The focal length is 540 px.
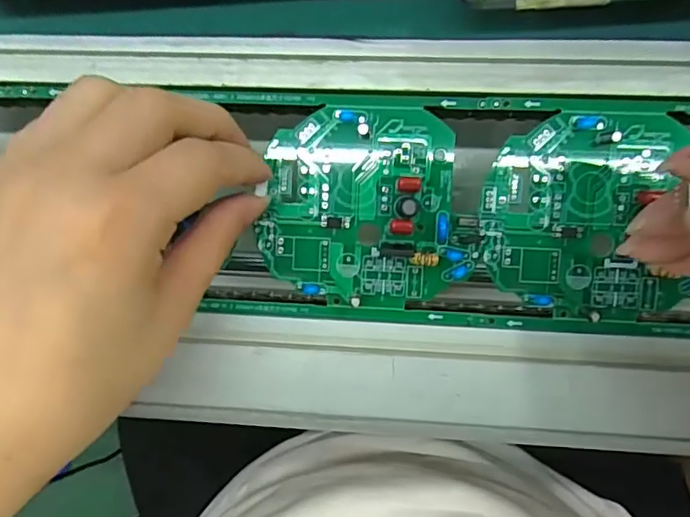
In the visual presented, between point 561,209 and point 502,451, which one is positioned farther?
point 502,451

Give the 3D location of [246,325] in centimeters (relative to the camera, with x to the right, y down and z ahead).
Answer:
(-4.3, 2.9, 23.6)

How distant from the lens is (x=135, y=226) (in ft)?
0.482

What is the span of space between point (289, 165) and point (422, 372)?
0.339 feet

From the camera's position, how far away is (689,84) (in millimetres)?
208

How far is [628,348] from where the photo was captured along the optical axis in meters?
0.216

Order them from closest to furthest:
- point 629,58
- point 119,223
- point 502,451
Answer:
point 119,223 < point 629,58 < point 502,451

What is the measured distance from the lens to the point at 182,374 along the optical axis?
233 millimetres

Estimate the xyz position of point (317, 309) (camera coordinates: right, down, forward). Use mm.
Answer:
(-12, 23, 239)

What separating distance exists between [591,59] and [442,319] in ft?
0.392

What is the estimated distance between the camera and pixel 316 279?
23.7 centimetres

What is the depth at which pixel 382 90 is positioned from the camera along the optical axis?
0.719ft

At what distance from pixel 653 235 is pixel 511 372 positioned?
3.04 inches

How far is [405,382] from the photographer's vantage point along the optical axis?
22.7 cm

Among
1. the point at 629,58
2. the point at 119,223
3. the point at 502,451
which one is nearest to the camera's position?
the point at 119,223

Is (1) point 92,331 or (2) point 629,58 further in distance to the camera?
(2) point 629,58

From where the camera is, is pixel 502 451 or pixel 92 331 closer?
pixel 92 331

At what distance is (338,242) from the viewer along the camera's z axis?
0.769 feet

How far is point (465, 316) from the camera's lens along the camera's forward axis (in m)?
0.233

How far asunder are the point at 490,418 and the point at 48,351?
16.6cm

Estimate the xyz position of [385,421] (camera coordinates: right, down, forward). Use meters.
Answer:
(0.017, 0.069, 0.231)

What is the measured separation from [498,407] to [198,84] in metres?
0.181

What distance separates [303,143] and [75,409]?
0.431 ft
